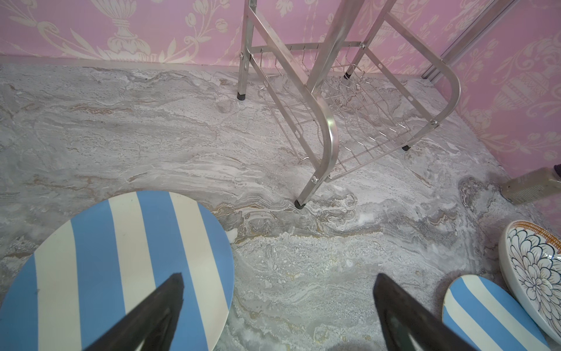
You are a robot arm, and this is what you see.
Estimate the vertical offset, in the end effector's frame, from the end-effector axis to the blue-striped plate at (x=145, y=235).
Down: 3.2 inches.
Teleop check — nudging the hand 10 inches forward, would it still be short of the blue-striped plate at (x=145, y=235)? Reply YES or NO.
NO.
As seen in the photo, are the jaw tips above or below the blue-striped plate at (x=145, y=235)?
Below.
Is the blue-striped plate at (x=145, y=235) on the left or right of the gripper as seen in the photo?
left
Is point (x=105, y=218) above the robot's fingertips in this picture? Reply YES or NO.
YES.
